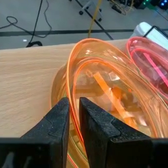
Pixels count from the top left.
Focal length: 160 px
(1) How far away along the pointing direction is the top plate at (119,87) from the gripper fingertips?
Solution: About 8.8 centimetres along the axis.
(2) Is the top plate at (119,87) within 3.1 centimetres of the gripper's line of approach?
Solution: No.
